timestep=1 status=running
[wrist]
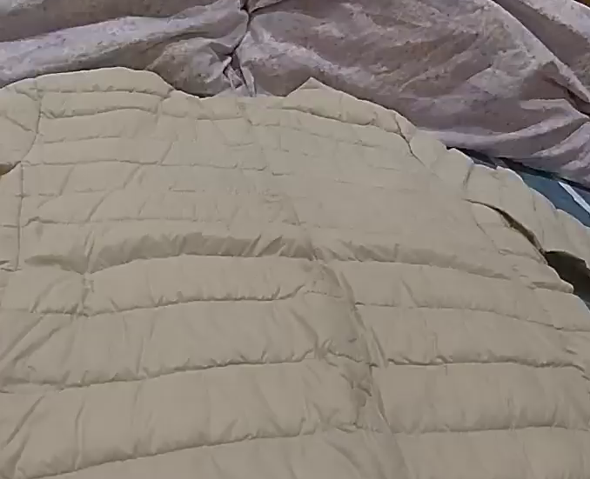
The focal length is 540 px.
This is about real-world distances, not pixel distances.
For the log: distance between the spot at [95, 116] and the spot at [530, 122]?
22 inches

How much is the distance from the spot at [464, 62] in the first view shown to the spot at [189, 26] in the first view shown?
13 inches

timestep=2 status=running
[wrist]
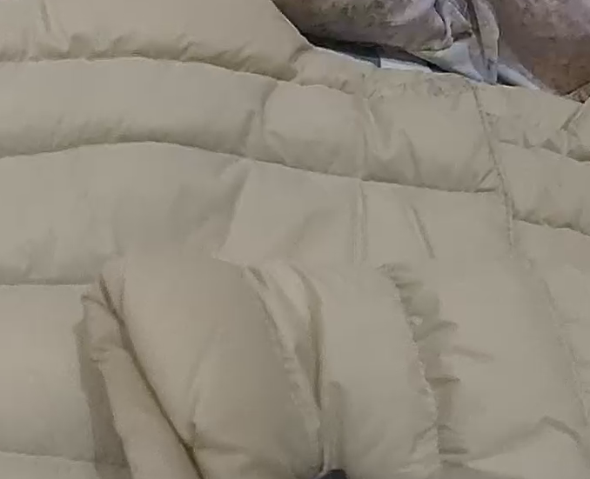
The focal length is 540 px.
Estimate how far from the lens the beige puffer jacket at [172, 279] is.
4 inches

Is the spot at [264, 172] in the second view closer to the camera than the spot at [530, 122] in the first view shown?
Yes

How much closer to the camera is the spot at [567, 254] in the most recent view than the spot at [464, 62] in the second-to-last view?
18 inches

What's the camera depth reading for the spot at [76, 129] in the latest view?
6 inches

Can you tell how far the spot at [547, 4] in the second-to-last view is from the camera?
26 inches

